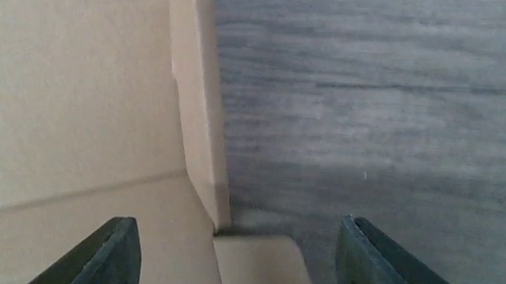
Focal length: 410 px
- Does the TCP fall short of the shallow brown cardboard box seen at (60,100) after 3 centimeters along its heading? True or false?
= True.
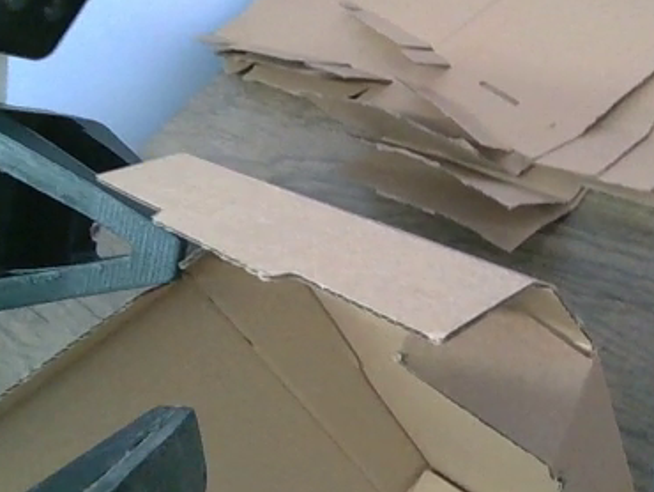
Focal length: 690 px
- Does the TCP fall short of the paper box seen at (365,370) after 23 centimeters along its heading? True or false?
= False.
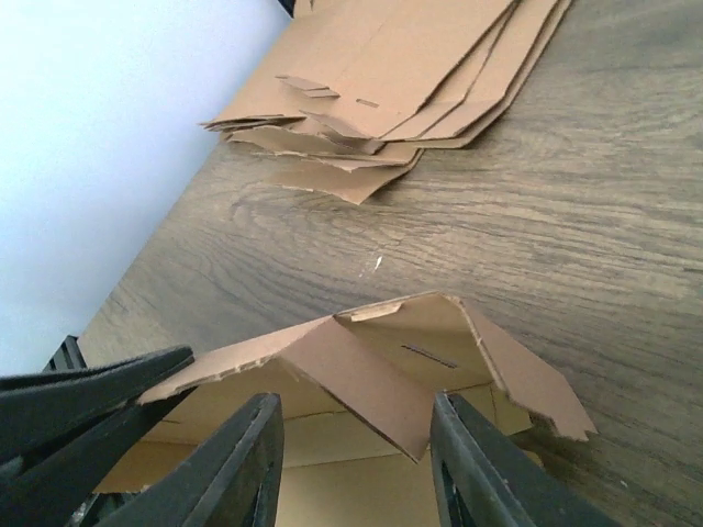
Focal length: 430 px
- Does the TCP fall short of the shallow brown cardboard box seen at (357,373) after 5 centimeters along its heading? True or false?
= False.
